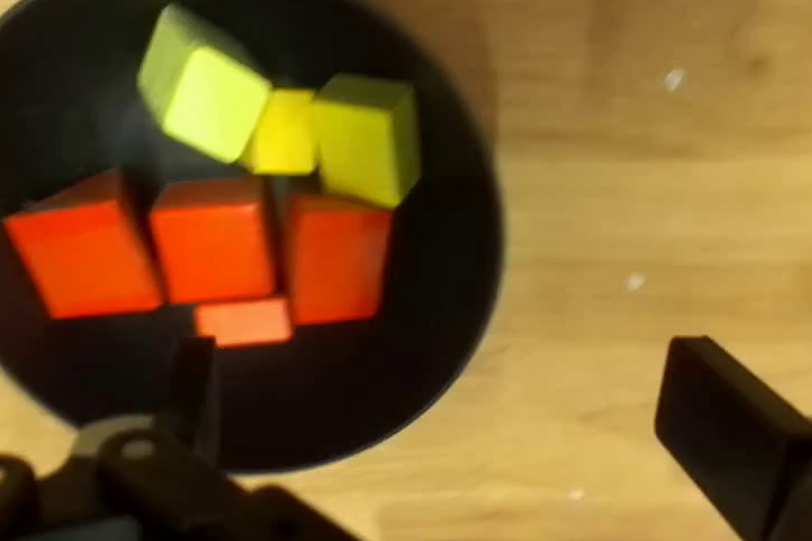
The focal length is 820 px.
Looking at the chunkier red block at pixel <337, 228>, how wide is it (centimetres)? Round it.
roughly 3 centimetres
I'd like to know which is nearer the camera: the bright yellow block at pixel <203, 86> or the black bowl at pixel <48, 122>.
The bright yellow block, by the look of it.
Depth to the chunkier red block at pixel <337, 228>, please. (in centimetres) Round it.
27 centimetres from the camera.
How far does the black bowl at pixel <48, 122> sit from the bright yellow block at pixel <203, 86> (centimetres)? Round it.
I'd say 7 centimetres.
